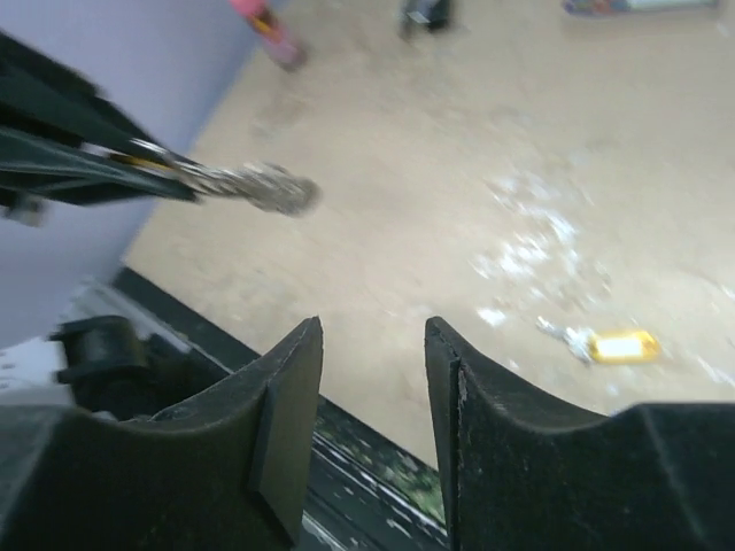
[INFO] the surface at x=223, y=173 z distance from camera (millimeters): 191
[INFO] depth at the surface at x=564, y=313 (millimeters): 379
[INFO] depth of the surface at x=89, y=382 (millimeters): 386
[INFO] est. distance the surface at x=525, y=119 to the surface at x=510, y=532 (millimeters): 466
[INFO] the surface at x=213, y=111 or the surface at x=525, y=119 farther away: surface at x=213, y=111
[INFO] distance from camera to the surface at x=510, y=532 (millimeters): 65
